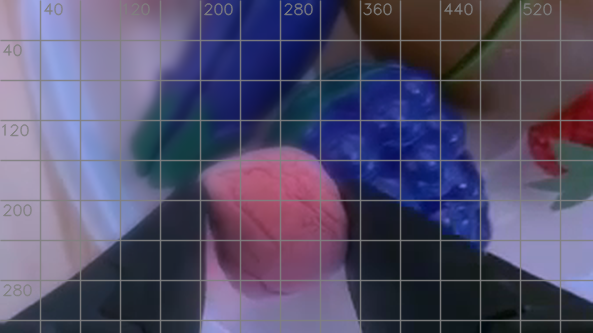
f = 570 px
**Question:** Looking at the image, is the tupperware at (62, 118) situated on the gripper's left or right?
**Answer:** Left

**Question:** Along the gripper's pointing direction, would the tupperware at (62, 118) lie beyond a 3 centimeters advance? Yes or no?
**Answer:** Yes

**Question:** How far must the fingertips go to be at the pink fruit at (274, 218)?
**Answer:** About 1.3 centimeters

